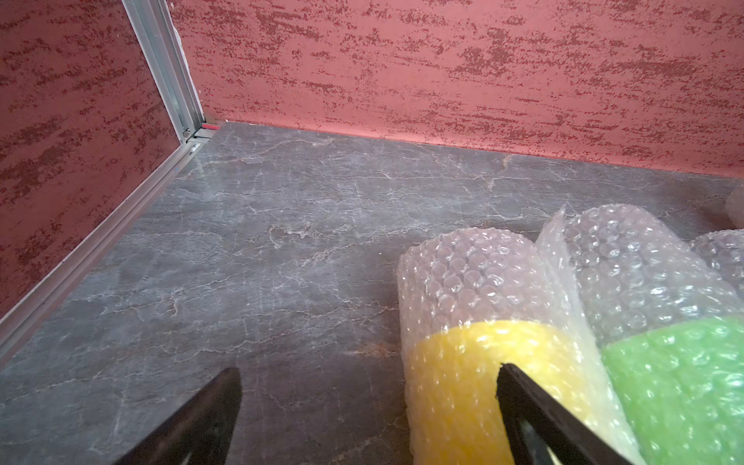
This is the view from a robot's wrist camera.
Would you say the bubble wrap at (484, 302) is left or right of the gripper?
Right, that's it.
What's the approach distance from the fingertips to the bubble wrap at (484, 302)? No need to be exact.
About 3 centimeters.
